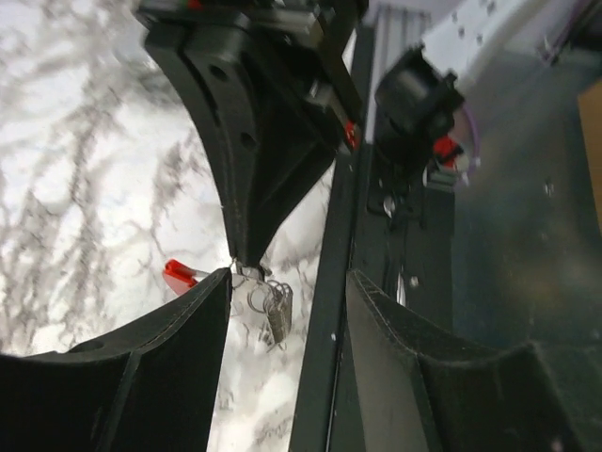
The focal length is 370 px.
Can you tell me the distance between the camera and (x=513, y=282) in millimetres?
443

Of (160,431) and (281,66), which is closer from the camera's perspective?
(160,431)

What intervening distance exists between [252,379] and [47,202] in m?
0.317

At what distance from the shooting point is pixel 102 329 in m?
0.379

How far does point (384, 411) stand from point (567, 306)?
1.534 ft

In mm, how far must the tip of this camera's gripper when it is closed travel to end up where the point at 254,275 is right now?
76

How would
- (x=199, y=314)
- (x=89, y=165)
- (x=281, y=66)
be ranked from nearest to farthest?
1. (x=199, y=314)
2. (x=281, y=66)
3. (x=89, y=165)

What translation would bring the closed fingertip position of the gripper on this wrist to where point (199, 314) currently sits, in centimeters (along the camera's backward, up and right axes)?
(4.7, -0.5, -2.2)

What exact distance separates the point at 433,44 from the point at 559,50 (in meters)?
0.403

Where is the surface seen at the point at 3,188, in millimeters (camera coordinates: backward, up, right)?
(-434, 50, -357)

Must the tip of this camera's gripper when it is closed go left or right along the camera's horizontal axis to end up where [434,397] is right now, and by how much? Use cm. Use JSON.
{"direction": "right", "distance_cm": 2.5}

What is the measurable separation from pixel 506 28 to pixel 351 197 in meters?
0.238

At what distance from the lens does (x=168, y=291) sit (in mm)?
402

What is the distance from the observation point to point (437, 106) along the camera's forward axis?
0.370m

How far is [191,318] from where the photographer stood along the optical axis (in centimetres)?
9.5

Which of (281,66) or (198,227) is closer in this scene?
(281,66)

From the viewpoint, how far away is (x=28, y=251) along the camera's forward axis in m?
0.405

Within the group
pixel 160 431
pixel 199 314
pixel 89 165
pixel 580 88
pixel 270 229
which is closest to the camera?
pixel 160 431

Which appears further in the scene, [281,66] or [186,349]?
[281,66]

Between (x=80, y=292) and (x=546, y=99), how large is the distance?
708 mm

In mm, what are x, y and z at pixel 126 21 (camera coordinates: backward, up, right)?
(-569, 326, -276)

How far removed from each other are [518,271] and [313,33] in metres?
0.434

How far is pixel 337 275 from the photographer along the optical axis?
1.416 ft

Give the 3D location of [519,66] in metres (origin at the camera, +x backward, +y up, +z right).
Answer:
(-0.604, 0.272, 0.359)

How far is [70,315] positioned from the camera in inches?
15.03

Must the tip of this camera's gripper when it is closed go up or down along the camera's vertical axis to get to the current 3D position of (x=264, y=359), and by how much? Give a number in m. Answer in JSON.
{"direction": "down", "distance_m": 0.115}

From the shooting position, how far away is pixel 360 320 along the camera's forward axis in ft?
0.367
